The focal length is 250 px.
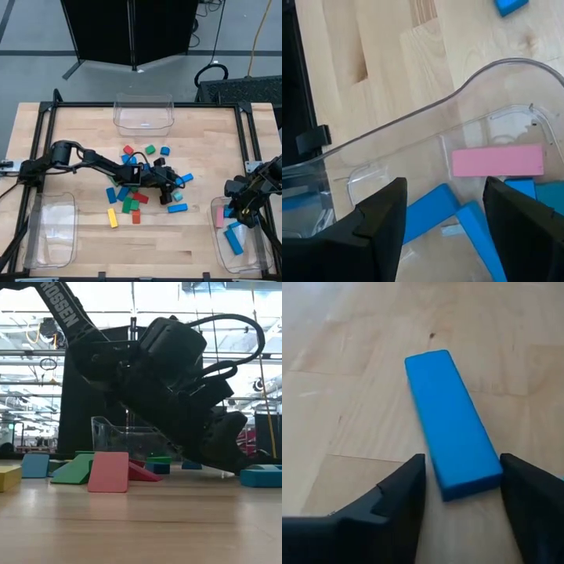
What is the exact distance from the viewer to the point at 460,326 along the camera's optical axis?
170mm

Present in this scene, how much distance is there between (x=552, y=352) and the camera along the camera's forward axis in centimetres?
14.9

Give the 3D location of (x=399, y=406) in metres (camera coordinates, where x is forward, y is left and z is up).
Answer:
(0.134, 0.012, 0.008)

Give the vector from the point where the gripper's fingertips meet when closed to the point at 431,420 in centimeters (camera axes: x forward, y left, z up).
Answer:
(0.1, 1.2, 2.1)

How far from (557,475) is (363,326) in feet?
0.497

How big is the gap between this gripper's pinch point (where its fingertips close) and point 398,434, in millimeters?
35

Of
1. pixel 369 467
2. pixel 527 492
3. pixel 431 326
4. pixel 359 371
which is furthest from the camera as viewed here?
pixel 431 326

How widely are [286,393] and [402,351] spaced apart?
7.1 cm

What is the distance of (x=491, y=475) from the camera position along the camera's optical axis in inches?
3.68

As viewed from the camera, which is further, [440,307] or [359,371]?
[440,307]

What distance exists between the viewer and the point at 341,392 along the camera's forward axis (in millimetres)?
143

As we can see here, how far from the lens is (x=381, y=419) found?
130 mm

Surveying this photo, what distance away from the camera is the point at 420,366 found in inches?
5.08

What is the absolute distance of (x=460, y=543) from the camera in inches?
3.68

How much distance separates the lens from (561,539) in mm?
59

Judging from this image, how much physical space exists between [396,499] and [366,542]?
0.95 inches

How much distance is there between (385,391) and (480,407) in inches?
2.04

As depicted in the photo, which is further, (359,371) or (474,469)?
(359,371)

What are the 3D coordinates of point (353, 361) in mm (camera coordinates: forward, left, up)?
(157, 42, 37)

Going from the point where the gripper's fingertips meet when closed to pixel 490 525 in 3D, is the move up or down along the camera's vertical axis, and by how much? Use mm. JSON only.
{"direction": "down", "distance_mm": 19}

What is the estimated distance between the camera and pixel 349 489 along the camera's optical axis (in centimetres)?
11.0

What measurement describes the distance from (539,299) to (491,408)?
0.369 ft

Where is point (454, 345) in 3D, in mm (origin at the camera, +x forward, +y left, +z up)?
(160, -20, 49)

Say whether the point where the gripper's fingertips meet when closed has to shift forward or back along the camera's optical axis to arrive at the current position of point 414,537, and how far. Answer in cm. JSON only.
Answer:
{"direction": "back", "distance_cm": 2.5}

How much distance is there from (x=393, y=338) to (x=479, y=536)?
0.129 metres

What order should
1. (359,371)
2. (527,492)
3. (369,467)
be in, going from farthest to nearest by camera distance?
(359,371) → (369,467) → (527,492)

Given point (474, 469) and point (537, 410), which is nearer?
point (474, 469)
